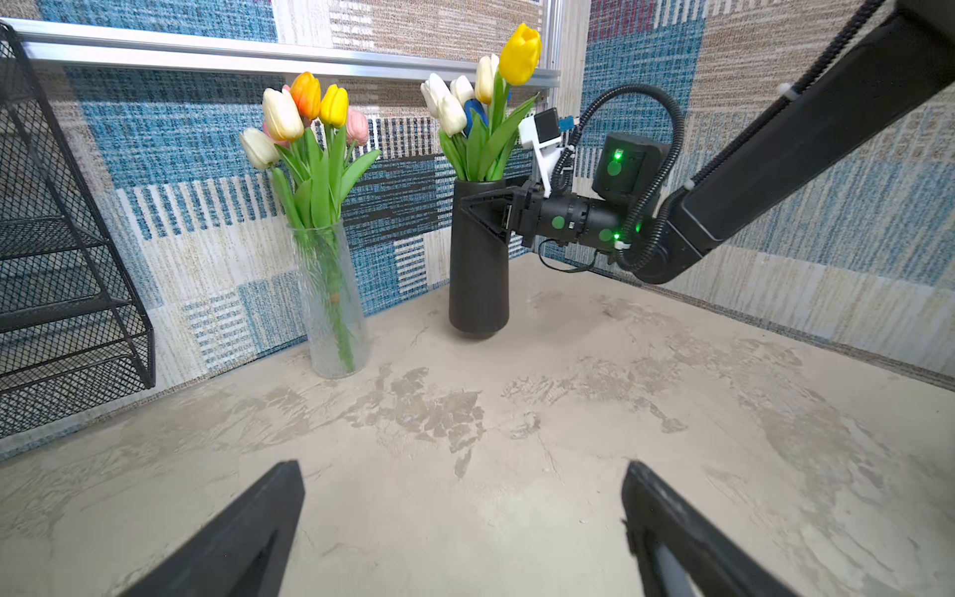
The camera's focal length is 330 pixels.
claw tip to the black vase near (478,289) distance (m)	0.39
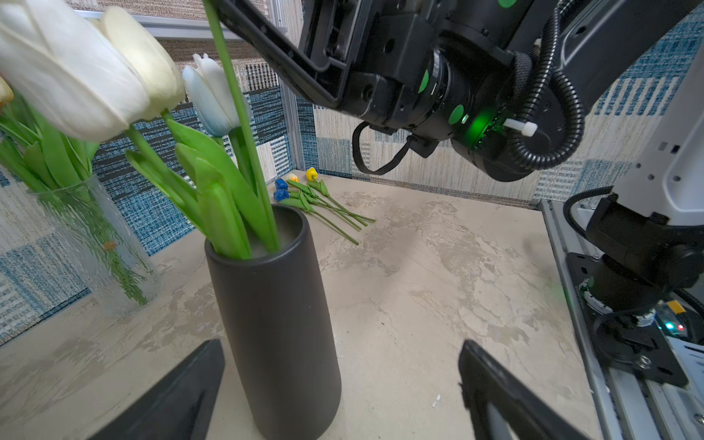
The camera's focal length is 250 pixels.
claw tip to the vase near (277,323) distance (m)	0.09
